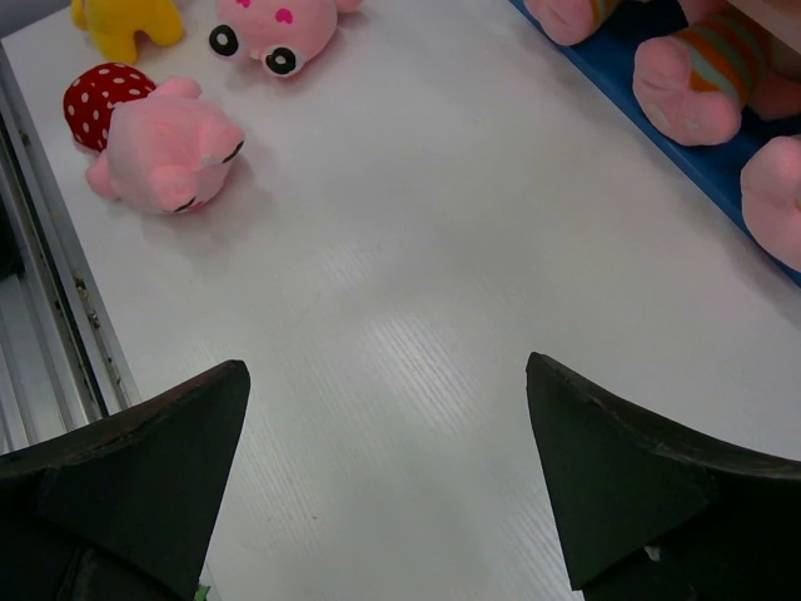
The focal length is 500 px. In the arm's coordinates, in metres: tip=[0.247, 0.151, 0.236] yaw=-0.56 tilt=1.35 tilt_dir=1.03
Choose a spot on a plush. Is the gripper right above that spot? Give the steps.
Plush: at (282, 34)
Where the gripper would land: (425, 474)
Gap right in the picture ≈ -0.120 m
Gap up in the picture ≈ 0.387 m
Picture right, in the arm's axes = (cos(yaw), sin(yaw)) = (cos(-0.56), sin(-0.56)) = (0.847, -0.531)
Picture up, in the arm's axes = (-sin(yaw), cos(yaw)) = (0.531, 0.847)
Move = gap right × picture right + gap up × picture up = -0.120 × (0.847, -0.531) + 0.387 × (0.531, 0.847) = (0.104, 0.392) m
New position = tip + move = (0.247, 0.151) + (0.104, 0.392) = (0.351, 0.543) m
Distance to move = √(0.104² + 0.392²) = 0.406 m
Lined up (within 0.02 m)? 0.406 ≥ 0.02, so no
